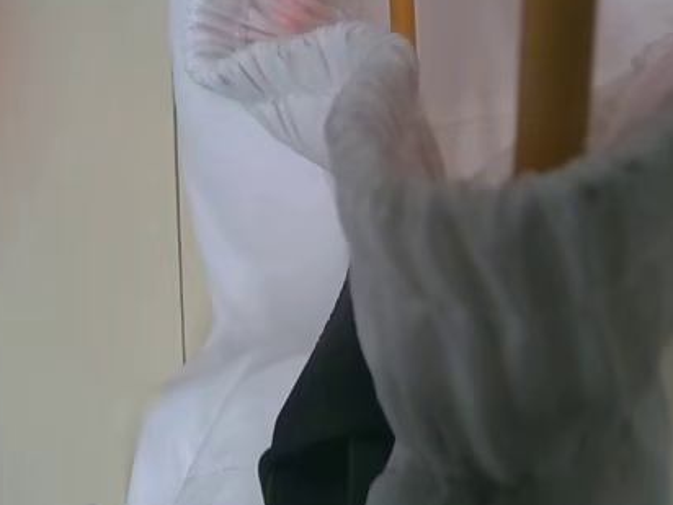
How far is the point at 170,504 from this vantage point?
229 millimetres

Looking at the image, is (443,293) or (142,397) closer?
(443,293)

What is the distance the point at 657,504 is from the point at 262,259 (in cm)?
17.2

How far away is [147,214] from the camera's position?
12.72 inches

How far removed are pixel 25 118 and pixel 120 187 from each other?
0.121 metres

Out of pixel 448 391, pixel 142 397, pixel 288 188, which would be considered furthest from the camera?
pixel 142 397

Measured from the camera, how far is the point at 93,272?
347 mm

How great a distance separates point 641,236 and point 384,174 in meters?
0.035

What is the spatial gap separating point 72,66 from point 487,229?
37.4 centimetres

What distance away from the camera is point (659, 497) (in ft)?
0.235

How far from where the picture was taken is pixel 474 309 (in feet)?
0.235

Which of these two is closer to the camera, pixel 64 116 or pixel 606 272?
pixel 606 272

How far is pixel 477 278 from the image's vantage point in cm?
7.2

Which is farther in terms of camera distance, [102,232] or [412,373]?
[102,232]

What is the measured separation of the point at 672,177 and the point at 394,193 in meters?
0.046

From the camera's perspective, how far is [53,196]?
381 mm

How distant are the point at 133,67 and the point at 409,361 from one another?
31.8cm

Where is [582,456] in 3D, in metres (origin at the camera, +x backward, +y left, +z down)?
(-0.071, -0.027, 0.023)

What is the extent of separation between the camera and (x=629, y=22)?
17.0 cm

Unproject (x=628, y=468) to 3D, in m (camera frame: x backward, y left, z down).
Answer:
(-0.071, -0.033, 0.024)

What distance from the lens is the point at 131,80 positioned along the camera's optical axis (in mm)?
345

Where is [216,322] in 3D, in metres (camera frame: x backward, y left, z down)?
(-0.250, 0.045, 0.027)

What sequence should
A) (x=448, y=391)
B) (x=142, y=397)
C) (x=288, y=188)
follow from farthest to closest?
(x=142, y=397)
(x=288, y=188)
(x=448, y=391)
